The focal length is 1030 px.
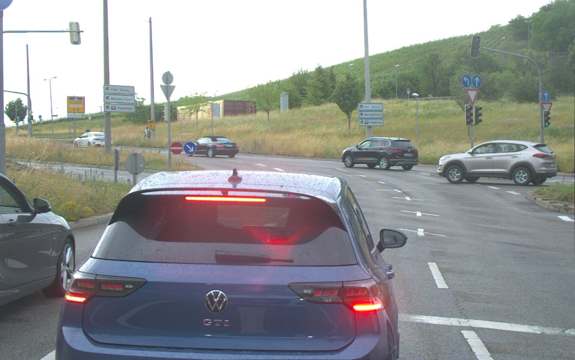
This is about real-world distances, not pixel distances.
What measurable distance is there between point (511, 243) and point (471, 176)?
20339mm

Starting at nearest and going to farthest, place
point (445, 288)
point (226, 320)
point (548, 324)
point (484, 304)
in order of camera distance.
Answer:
point (226, 320), point (548, 324), point (484, 304), point (445, 288)

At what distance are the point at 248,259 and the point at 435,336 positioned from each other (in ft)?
15.6

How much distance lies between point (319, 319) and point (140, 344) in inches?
33.1

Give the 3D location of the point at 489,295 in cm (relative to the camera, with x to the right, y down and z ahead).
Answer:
(241, 140, 1215)

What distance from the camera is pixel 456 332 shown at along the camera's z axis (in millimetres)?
9345

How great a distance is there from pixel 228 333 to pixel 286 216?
2.13 ft

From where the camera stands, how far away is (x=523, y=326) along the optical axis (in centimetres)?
1000

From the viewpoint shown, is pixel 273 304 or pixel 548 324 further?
pixel 548 324

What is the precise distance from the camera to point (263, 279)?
4.75 metres

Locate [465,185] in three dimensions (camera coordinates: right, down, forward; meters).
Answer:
(6.39, 0.33, 36.48)

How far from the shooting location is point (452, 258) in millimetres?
16199

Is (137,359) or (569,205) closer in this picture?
(137,359)

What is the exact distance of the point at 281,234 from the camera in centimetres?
487

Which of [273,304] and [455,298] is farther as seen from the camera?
[455,298]

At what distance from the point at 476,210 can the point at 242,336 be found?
72.9 feet

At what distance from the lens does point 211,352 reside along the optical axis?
4691 millimetres

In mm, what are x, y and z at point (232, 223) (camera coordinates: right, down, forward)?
(-253, 225, 4887)

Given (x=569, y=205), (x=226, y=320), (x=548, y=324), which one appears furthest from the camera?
(x=569, y=205)

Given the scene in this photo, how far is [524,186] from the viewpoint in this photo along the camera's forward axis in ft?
121

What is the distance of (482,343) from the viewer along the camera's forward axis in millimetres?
8889

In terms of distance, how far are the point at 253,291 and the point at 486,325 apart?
5707mm

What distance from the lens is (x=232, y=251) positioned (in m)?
4.86
